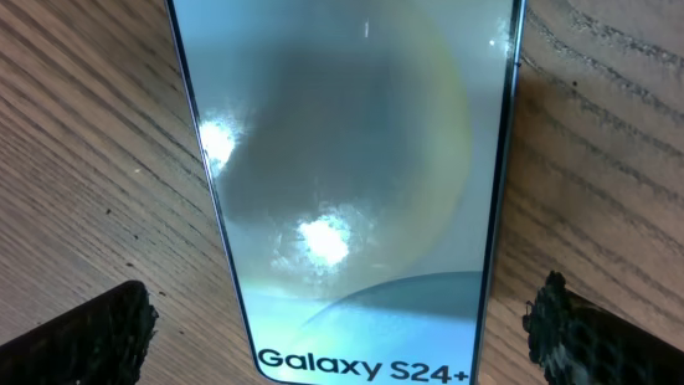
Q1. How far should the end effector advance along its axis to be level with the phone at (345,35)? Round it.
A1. ~2 cm

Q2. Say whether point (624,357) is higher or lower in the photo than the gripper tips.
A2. lower

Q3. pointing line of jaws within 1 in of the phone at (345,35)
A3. no

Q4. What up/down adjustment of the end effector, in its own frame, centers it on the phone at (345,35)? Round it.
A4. up: 6 cm

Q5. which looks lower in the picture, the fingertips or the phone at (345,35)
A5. the fingertips

